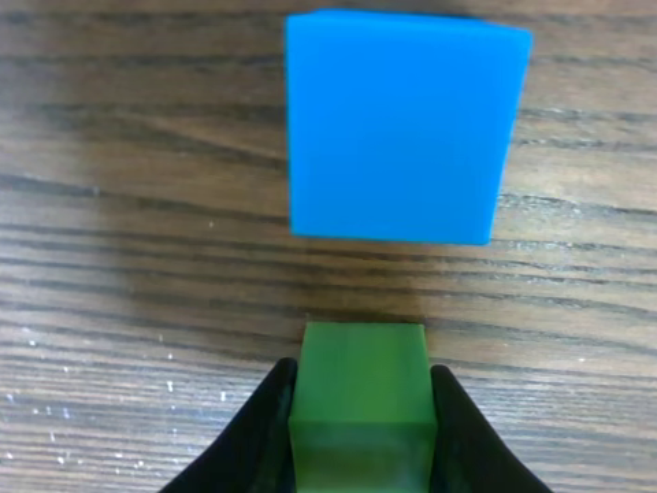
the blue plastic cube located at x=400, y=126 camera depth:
5 cm
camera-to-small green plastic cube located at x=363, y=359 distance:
9 cm
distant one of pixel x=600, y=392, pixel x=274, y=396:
pixel x=600, y=392
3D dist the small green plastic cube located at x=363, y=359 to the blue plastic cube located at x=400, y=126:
5 cm
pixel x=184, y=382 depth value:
11 cm
